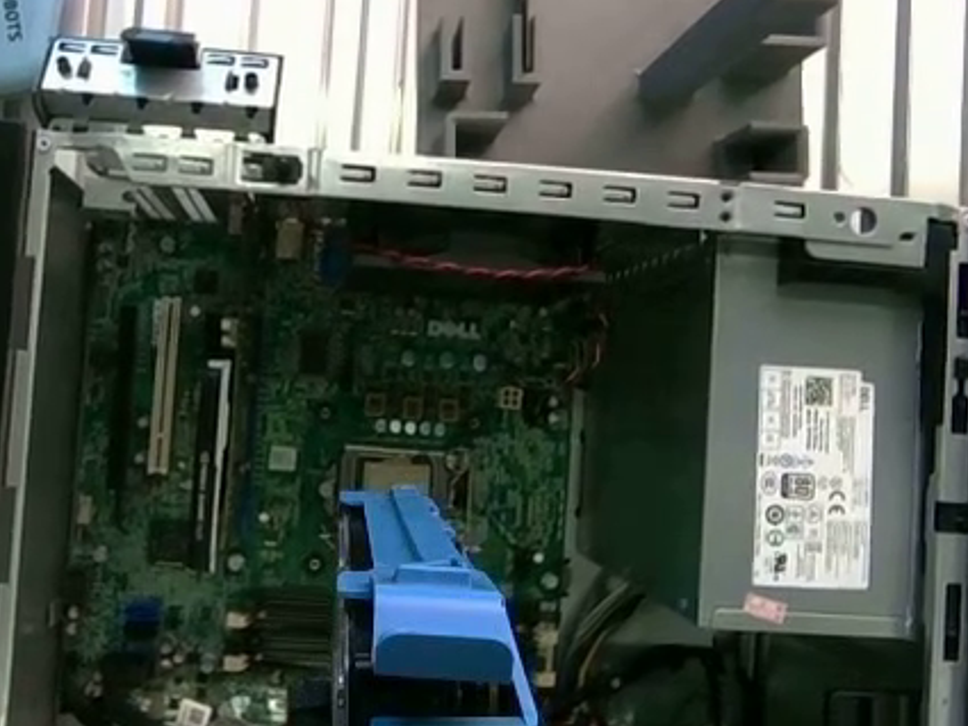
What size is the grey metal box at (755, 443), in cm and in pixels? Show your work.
Physical size ≈ 13.8 cm
Edge pixels: (746, 630), (766, 239)
Size in the image = sqrt((766 - 746)^2 + (630 - 239)^2) = 392 px
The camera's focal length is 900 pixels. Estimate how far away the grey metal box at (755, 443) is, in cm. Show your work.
Distance from the camera = focal length * physical size / size in the image = 900 * 13.8 / 392 = 31.7 cm
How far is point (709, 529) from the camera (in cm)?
31.4
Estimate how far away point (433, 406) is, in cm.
45.0
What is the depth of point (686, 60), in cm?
42.8
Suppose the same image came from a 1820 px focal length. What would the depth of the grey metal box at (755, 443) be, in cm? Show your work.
Distance from the camera = focal length * physical size / size in the image = 1820 * 13.8 / 392 = 64.1 cm
